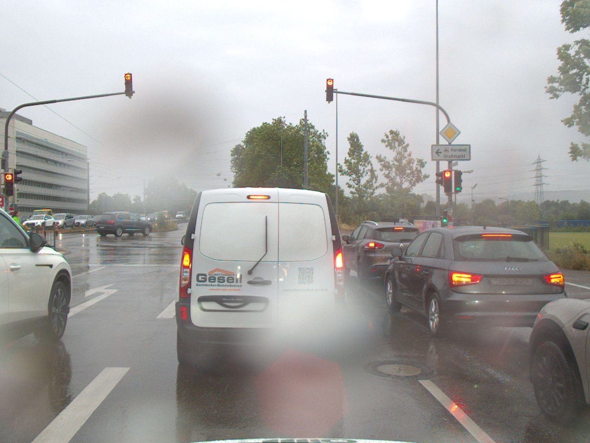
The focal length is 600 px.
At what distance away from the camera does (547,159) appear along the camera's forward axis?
2248 cm

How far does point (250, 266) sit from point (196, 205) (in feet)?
2.57

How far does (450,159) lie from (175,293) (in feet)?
63.2

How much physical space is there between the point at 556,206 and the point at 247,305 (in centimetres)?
1959

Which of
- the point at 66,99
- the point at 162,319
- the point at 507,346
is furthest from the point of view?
the point at 66,99

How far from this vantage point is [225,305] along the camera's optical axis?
18.9 feet

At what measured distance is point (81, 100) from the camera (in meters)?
22.3

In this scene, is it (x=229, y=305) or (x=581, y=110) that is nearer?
(x=229, y=305)

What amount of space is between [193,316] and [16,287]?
1.75 meters

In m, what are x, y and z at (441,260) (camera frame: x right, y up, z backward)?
(1.83, -0.46, -7.51)

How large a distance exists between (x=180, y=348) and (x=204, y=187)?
58.1 inches

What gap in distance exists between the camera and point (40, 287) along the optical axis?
20.7ft

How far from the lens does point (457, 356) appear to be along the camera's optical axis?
7.29 meters

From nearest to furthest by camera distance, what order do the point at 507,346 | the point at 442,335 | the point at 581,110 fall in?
the point at 507,346
the point at 442,335
the point at 581,110

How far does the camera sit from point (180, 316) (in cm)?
567

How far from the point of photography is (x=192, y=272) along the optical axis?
18.9 ft

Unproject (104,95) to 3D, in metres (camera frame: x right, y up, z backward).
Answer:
(-7.28, 4.58, -22.57)

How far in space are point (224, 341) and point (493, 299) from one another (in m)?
3.48

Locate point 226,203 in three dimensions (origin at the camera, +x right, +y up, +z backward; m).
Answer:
(-0.67, 0.16, -5.79)

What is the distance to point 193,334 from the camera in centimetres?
567

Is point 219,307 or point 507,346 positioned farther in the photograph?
point 507,346

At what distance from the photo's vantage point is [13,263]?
226 inches

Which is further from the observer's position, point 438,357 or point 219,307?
point 438,357
